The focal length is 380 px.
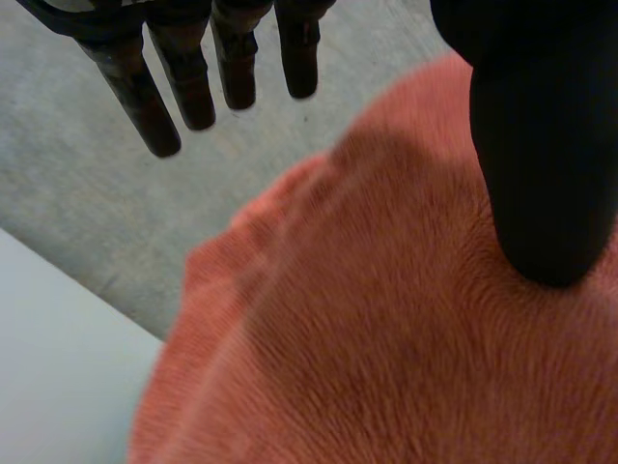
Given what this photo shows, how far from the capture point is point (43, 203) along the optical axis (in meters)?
0.447

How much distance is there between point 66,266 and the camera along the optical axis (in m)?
0.468

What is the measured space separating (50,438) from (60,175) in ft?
0.955

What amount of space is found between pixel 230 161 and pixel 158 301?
0.211 metres

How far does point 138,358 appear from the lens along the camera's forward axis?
1.458 ft

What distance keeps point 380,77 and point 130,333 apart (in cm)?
48.4

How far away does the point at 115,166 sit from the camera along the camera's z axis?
1.519 feet

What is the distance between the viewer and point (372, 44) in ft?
1.748

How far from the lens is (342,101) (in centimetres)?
53.6

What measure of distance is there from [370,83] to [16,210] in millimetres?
481

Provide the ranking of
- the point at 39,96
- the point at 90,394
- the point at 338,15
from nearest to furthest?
the point at 90,394
the point at 39,96
the point at 338,15

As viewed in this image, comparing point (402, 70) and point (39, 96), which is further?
point (402, 70)

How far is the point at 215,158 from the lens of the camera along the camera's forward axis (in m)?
0.498

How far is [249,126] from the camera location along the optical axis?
0.503 meters

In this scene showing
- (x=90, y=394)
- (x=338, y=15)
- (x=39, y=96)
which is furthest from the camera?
(x=338, y=15)

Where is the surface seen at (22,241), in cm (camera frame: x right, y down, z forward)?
(-34.3, 0.7, 44.8)

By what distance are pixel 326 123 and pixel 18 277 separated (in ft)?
1.352

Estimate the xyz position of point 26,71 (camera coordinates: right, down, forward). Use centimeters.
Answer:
(-31.4, -18.2, 41.7)

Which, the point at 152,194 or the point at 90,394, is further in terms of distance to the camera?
the point at 152,194

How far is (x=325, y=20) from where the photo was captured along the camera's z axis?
1.659 feet

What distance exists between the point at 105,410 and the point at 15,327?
113mm

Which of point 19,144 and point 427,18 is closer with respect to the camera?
point 19,144

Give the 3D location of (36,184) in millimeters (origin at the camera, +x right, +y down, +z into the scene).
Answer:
(-321, -60, 441)
